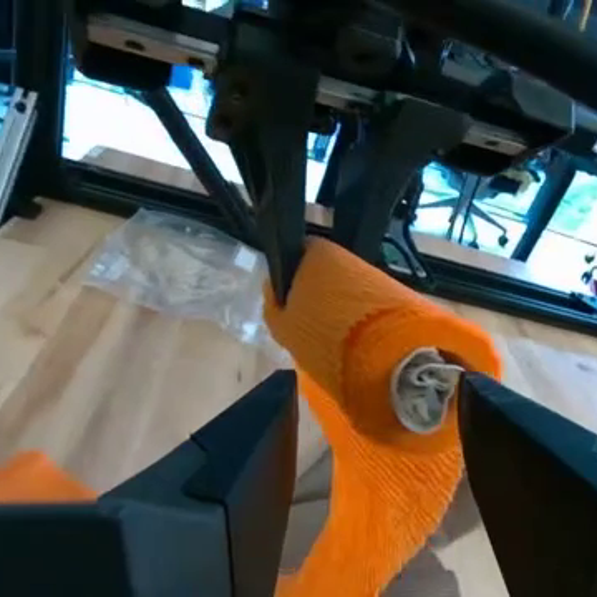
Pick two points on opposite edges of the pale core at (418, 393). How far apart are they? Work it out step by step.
Physical span ≈ 1.8 cm
Opposite edges: (405, 427), (437, 350)
Apparent span = √((437 − 405)² + (427 − 350)²) = 83 px
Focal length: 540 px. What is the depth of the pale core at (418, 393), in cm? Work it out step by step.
Depth = focal length × physical span ÷ apparent span = 540 × 1.8 ÷ 83 = 11.7 cm
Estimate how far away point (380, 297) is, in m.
0.121
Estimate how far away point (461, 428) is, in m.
0.102
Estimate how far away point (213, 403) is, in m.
0.391
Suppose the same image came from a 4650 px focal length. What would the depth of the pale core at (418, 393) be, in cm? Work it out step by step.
Depth = focal length × physical span ÷ apparent span = 4650 × 1.8 ÷ 83 = 100.8 cm
